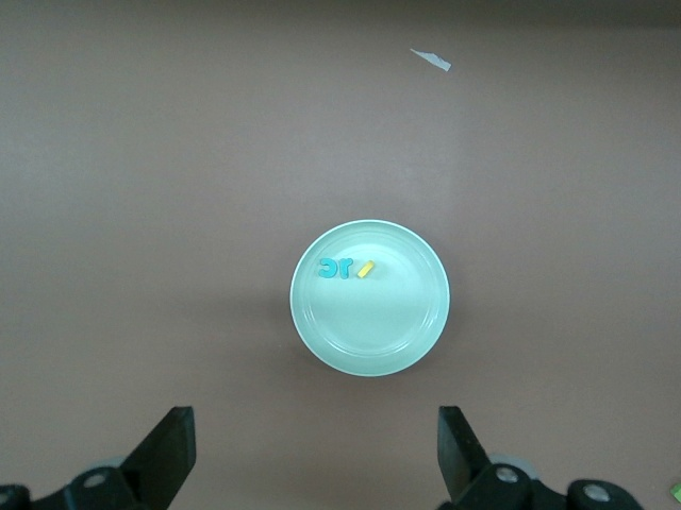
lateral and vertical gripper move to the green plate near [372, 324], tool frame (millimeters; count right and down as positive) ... [+47, +54]
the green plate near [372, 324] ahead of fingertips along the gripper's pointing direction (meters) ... 0.366
